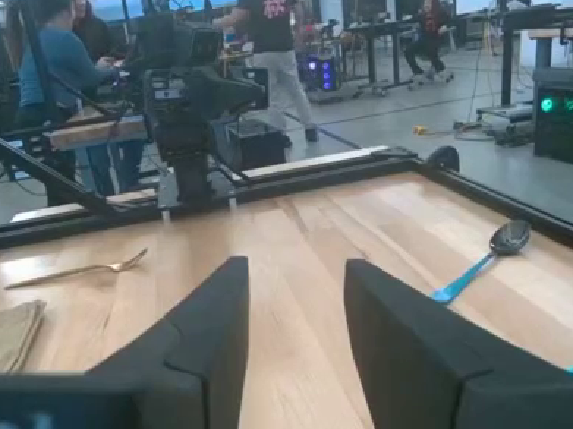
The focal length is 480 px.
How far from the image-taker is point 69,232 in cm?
73.6

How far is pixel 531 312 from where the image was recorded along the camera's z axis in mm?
433

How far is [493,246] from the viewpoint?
53.6 centimetres

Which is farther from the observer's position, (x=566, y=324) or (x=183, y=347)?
(x=566, y=324)

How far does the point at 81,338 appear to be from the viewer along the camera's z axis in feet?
1.46

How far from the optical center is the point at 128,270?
59.6cm

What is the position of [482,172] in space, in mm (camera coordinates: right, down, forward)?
(1230, -270, 3092)

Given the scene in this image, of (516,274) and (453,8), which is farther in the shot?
(453,8)

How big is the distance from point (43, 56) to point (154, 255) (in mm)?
1777

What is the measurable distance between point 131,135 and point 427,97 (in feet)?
10.51

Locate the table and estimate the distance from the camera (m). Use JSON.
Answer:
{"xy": [263, 300], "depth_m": 0.488}

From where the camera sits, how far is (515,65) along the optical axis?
3.92 meters

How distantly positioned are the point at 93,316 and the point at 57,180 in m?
0.30

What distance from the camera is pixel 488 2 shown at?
13.986 feet

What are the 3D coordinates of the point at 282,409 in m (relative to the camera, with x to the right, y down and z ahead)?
(-0.004, 0.138, 0.336)

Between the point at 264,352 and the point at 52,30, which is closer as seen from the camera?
the point at 264,352

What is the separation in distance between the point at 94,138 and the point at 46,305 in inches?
58.00

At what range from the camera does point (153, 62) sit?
0.60m
